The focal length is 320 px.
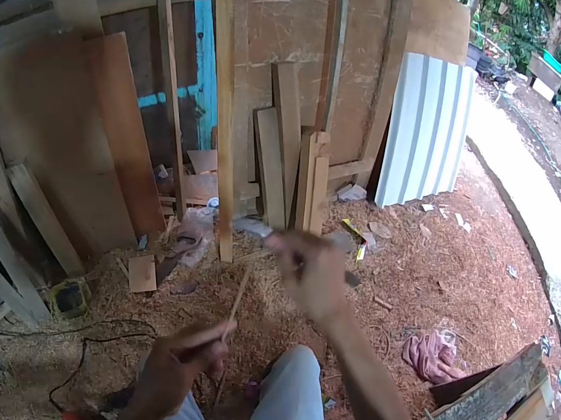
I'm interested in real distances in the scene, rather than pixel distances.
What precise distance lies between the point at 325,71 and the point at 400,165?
70.5 centimetres

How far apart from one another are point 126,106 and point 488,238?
2102 mm

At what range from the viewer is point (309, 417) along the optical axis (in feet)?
1.719

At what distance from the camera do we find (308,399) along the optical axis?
57.3cm

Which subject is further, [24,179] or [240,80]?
[240,80]

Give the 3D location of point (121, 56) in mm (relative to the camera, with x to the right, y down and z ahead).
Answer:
(-421, -451, 753)

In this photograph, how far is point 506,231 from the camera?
73.81 inches

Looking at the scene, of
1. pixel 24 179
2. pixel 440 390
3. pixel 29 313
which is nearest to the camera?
pixel 24 179

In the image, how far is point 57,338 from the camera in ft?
2.917

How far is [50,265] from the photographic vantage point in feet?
3.312

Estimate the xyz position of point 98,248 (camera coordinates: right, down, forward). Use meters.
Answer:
(-0.726, 0.148, 1.137)

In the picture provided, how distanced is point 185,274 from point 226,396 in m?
0.502

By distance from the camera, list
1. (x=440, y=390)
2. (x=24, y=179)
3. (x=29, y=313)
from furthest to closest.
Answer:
(x=440, y=390)
(x=29, y=313)
(x=24, y=179)

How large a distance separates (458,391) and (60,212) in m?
1.647

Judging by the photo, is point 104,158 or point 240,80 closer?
point 104,158

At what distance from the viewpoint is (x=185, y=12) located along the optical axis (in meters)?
1.029

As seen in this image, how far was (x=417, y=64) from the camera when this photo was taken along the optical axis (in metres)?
1.308

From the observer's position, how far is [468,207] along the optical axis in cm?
190.0

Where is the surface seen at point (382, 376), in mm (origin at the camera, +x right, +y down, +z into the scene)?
(134, 194, 338)

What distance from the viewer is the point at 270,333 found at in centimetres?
115.4

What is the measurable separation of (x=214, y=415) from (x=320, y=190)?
90.5 cm

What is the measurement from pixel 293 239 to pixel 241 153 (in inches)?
34.89
